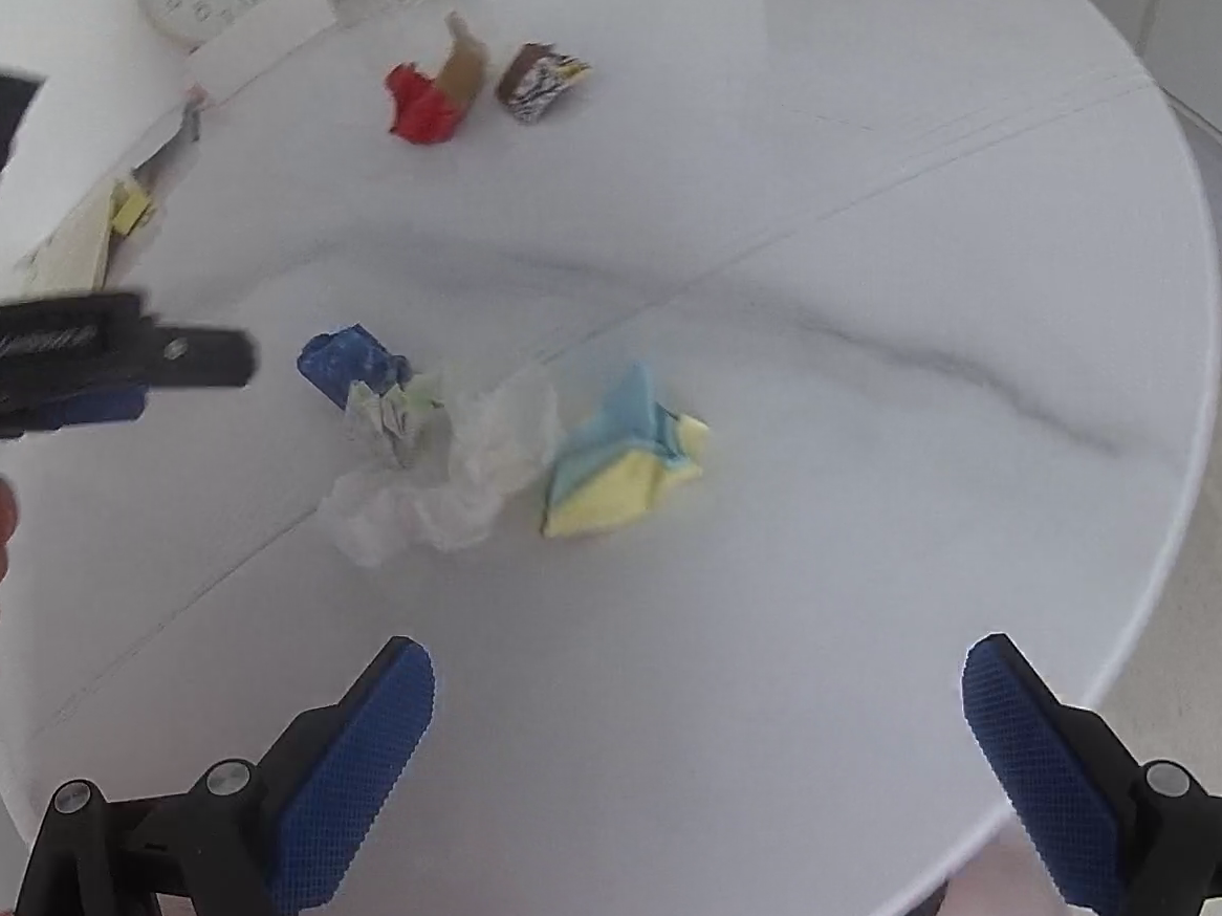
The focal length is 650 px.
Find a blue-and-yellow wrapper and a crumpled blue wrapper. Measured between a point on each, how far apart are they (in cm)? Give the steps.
Blue-and-yellow wrapper: at (624, 459), depth ≈ 21.1 cm
Crumpled blue wrapper: at (346, 360), depth ≈ 25.0 cm
Gap across the image ≈ 13.6 cm
Depth gap = 25.0 − 21.1 = 3.9 cm
Total distance = √(gap across the image² + depth gap²) = √(13.6² + 3.9²) = 14.1 cm
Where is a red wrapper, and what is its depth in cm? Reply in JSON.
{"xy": [426, 102], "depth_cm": 32.7}
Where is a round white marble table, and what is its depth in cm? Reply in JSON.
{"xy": [856, 213], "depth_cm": 26.8}
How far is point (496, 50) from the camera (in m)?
0.405
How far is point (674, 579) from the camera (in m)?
0.215
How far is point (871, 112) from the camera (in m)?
0.298
